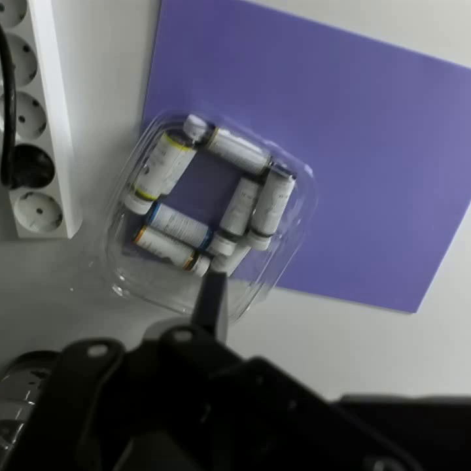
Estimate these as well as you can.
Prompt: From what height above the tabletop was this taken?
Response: 432 millimeters

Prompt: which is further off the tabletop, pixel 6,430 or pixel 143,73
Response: pixel 6,430

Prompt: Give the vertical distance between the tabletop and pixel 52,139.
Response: 37 millimeters

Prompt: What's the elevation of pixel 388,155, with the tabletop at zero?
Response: 0 millimeters

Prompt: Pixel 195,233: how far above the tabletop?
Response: 25 millimeters

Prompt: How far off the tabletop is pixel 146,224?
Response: 21 millimeters

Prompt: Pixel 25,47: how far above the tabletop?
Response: 27 millimeters

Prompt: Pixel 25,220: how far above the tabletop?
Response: 32 millimeters

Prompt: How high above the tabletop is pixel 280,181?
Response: 46 millimeters

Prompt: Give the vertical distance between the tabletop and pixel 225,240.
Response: 41 millimeters

